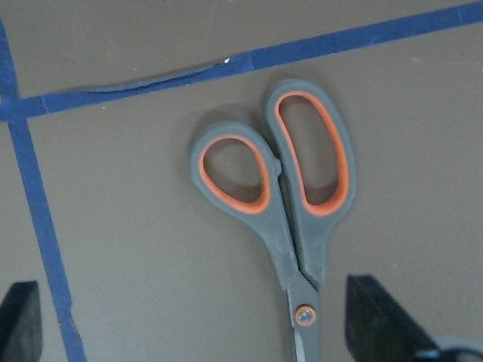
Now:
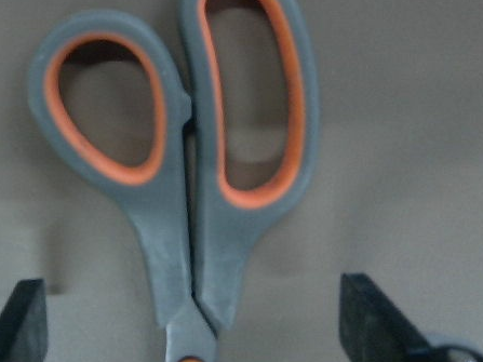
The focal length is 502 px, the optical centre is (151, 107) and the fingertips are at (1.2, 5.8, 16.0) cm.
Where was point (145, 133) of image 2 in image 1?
[256, 183]
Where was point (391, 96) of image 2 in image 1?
[396, 136]
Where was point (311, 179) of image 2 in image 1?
[356, 193]
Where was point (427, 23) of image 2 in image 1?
[409, 90]
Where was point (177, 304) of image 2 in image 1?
[291, 275]
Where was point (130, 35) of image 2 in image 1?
[240, 133]
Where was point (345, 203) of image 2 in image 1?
[380, 202]
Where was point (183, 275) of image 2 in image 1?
[291, 258]
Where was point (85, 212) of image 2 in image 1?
[226, 231]
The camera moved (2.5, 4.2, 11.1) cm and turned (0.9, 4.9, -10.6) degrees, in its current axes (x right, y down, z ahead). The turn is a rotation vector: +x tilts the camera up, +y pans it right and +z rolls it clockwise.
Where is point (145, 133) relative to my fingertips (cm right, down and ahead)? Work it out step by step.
In image 1: (256, 183)
Lens distortion: small
Corrected for the turn = (256, 183) rotated by (-0.9, -4.9, 10.6) degrees = (196, 204)
Parallax in y = 204 - 133 = 71 px
Pixels from centre = 204 - 107 = 97 px
Depth = (focal length · move down - pixels from centre · move ahead) / parallax = (502 · 4.2 - 97 · 11.1) / 71 = (2108.4 - 1076.7) / 71 = 1031.7 / 71 = 14.5 cm
Right of the camera = (x - centre x) · depth / focal length = (145 - 151) · 14.5 / 502 = -0.2 cm
Down from the camera = (y - centre y) · depth / focal length = (133 - 107) · 14.5 / 502 = 0.8 cm
From the fingertips = (right, down, depth) - fingertips = (-0.2, 0.8, 14.5) - (1.2, 5.8, 16.0) = (-1.4, -5.0, -1.5) cm
Is that point where the fingertips would close? no
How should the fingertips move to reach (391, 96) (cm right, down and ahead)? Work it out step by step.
In image 1: (396, 136)
Lens distortion: small
Corrected for the turn = (396, 136) rotated by (-0.9, -4.9, 10.6) degrees = (336, 182)
Parallax in y = 182 - 96 = 86 px
Pixels from centre = 182 - 107 = 75 px
Depth = (focal length · move down - pixels from centre · move ahead) / parallax = (502 · 4.2 - 75 · 11.1) / 86 = (2108.4 - 832.5) / 86 = 1275.9 / 86 = 14.8 cm
Right of the camera = (x - centre x) · depth / focal length = (391 - 151) · 14.8 / 502 = 7.1 cm
Down from the camera = (y - centre y) · depth / focal length = (96 - 107) · 14.8 / 502 = -0.3 cm
From the fingertips = (right, down, depth) - fingertips = (7.1, -0.3, 14.8) - (1.2, 5.8, 16.0) = (5.9, -6.1, -1.2) cm
Is that point where the fingertips would close? no
